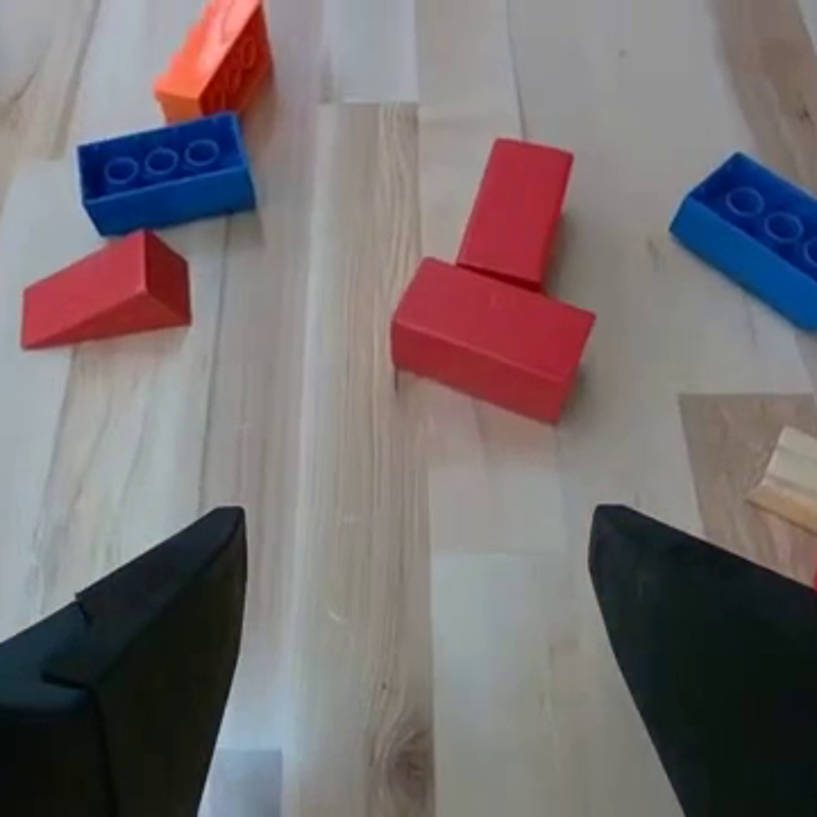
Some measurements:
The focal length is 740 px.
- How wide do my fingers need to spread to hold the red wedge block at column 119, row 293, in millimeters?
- 31 millimeters
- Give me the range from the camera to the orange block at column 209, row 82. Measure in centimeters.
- Roughly 29.3 centimeters.
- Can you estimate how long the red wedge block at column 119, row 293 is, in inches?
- 2.5 inches end to end.
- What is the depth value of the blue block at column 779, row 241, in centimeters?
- It's 25.5 centimeters away.
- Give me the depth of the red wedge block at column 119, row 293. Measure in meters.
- Depth: 0.261 meters.
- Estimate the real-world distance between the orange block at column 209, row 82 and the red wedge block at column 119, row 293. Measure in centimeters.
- They're about 9.9 centimeters apart.
